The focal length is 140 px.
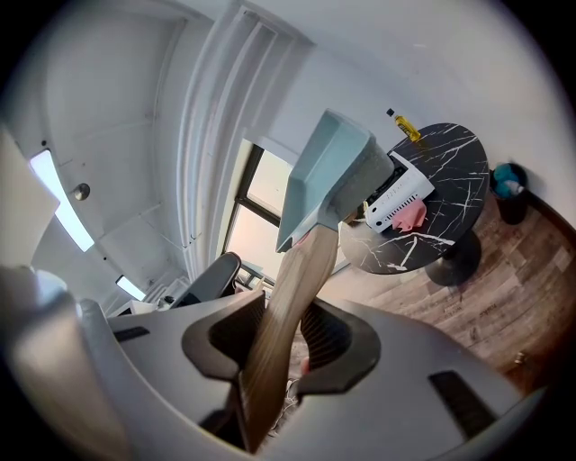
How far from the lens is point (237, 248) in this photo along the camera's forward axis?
283.8 centimetres

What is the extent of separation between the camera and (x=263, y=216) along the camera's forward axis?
201.4cm

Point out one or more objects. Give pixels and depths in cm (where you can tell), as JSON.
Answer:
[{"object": "stove", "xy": [403, 192], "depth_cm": 35.8}, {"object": "handle", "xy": [280, 302]}, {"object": "pink cloth", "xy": [407, 215], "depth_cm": 35.2}, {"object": "pan", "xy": [327, 176]}]

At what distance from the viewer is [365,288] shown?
1208mm

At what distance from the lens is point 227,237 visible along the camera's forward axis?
262.3 centimetres

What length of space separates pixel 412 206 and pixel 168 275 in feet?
17.163

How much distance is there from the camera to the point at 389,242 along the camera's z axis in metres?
0.419

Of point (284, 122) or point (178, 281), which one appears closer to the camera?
point (284, 122)

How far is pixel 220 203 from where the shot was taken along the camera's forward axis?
177.4 cm

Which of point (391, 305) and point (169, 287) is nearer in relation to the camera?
point (391, 305)

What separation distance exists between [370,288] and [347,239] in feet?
2.776

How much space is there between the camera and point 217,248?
247.5cm

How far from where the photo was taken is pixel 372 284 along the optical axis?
116.2 centimetres

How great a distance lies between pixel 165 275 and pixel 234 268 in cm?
495.8

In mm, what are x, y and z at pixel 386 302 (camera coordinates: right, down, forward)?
(820, 612, 896)

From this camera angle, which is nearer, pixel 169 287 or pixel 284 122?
pixel 284 122

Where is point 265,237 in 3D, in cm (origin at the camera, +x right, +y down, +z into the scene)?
(-37.2, 16.3, 236.6)

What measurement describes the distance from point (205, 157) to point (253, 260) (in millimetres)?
2305
